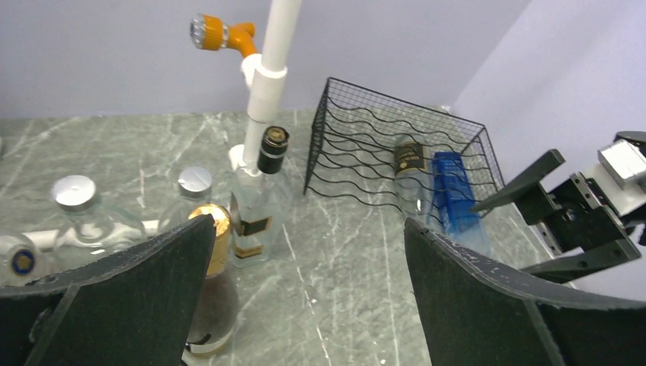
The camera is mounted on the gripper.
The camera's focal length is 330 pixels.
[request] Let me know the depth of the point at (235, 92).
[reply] 707 millimeters
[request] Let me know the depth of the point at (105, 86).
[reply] 594 millimeters
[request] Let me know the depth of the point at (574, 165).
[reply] 747 millimeters
